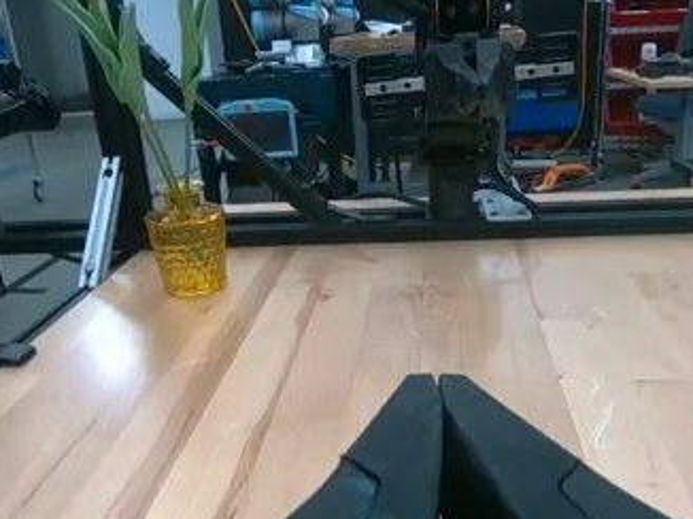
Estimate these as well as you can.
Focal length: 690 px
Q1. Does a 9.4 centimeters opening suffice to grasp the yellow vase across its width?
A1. Yes

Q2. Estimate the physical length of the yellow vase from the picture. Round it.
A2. Approximately 10 centimeters

